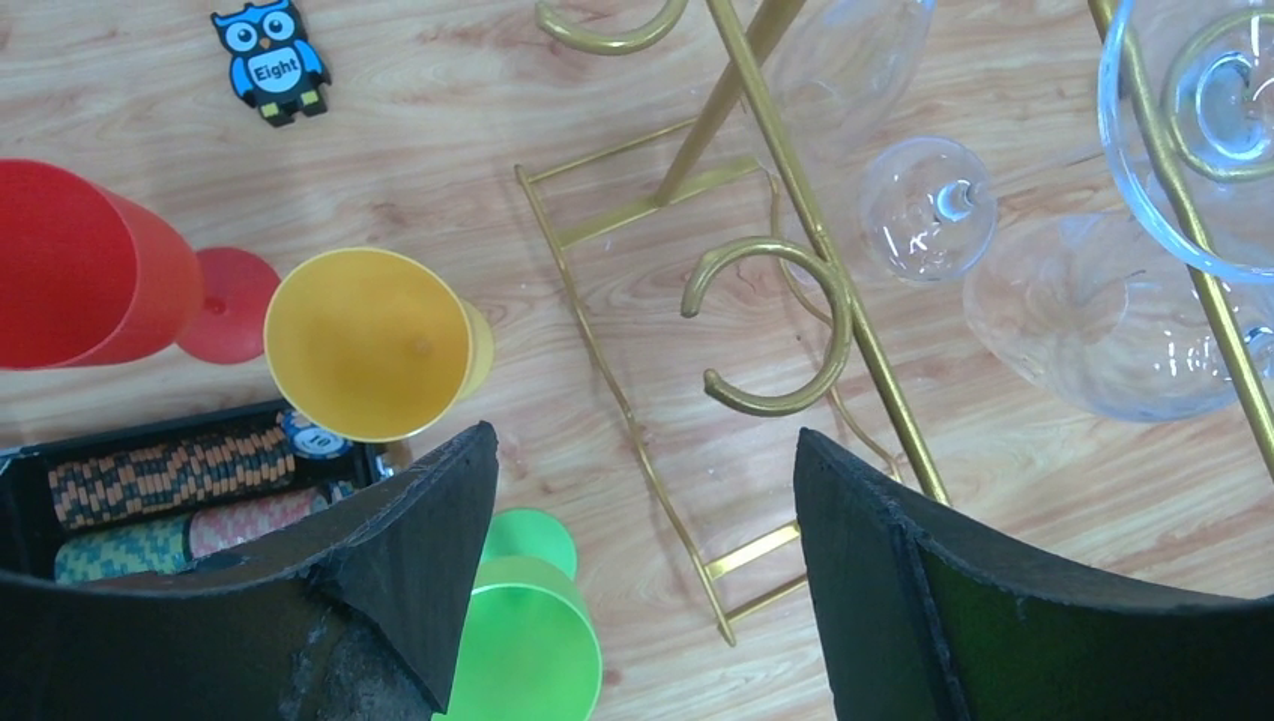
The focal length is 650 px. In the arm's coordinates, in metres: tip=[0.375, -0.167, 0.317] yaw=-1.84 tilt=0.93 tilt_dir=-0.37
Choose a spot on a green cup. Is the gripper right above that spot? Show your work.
Green cup: pixel (528, 664)
Spot straight below the gripper: (584, 406)
Gap right in the image: about -0.031 m
Gap up in the image: about -0.132 m
Image right, in the arm's axes = (cos(yaw), sin(yaw)) = (cos(-1.84), sin(-1.84)) = (-0.266, -0.964)
Image up, in the arm's axes = (-sin(yaw), cos(yaw)) = (0.964, -0.266)
Move = gap right * image right + gap up * image up = -0.031 * (-0.266, -0.964) + (-0.132) * (0.964, -0.266) = (-0.119, 0.065) m
Target = tip + move = (0.375, -0.167) + (-0.119, 0.065) = (0.256, -0.102) m
Distance to move = sqrt((-0.119)^2 + 0.065^2) = 0.136 m
Lined up (within 0.02 m)? 0.136 >= 0.02, so no
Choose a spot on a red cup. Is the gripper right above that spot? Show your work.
Red cup: pixel (99, 266)
Spot straight below the gripper: (584, 406)
Gap right in the image: about -0.243 m
Gap up in the image: about 0.069 m
Image right, in the arm's axes = (cos(yaw), sin(yaw)) = (cos(-1.84), sin(-1.84)) = (-0.266, -0.964)
Image up, in the arm's axes = (-sin(yaw), cos(yaw)) = (0.964, -0.266)
Move = gap right * image right + gap up * image up = -0.243 * (-0.266, -0.964) + 0.069 * (0.964, -0.266) = (0.131, 0.216) m
Target = tip + move = (0.375, -0.167) + (0.131, 0.216) = (0.506, 0.049) m
Distance to move = sqrt(0.131^2 + 0.216^2) = 0.253 m
Lined up (within 0.02 m)? 0.253 >= 0.02, so no
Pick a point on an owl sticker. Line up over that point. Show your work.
Owl sticker: pixel (277, 66)
Spot straight below the gripper: (584, 406)
Gap right in the image: about -0.196 m
Gap up in the image: about 0.209 m
Image right, in the arm's axes = (cos(yaw), sin(yaw)) = (cos(-1.84), sin(-1.84)) = (-0.266, -0.964)
Image up, in the arm's axes = (-sin(yaw), cos(yaw)) = (0.964, -0.266)
Move = gap right * image right + gap up * image up = -0.196 * (-0.266, -0.964) + 0.209 * (0.964, -0.266) = (0.254, 0.133) m
Target = tip + move = (0.375, -0.167) + (0.254, 0.133) = (0.629, -0.034) m
Distance to move = sqrt(0.254^2 + 0.133^2) = 0.287 m
Already lined up (within 0.02 m)? 0.287 >= 0.02, so no
